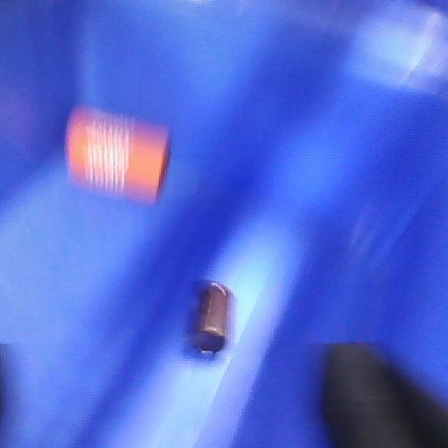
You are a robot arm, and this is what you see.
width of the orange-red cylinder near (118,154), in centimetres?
8.9 centimetres
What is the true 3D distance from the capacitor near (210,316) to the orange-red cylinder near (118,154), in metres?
Just about 0.162 metres.
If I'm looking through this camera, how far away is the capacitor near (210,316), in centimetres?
Looks like 38.0 centimetres.
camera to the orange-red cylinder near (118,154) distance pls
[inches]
It's roughly 17.6 inches from the lens.
